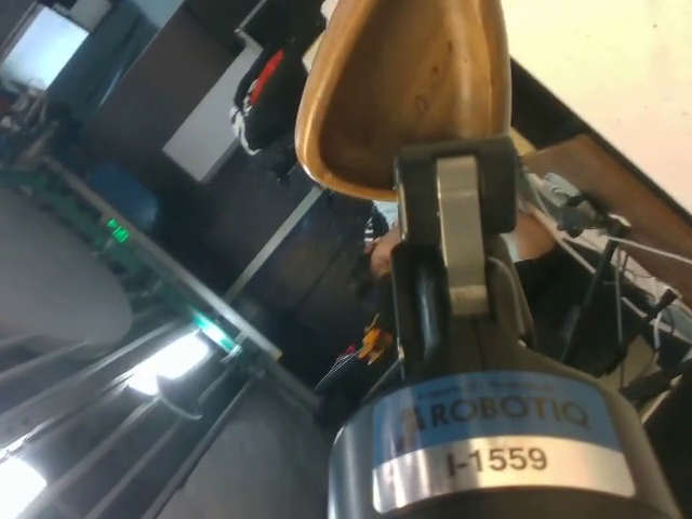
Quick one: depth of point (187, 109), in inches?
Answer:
Roughly 195.1 in.
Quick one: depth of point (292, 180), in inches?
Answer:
Roughly 194.6 in.
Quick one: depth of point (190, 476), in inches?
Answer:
Roughly 131.7 in.
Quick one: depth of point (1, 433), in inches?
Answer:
Roughly 97.2 in.
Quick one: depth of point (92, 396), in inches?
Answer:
Roughly 123.5 in.
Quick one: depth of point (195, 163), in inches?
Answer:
Roughly 198.7 in.
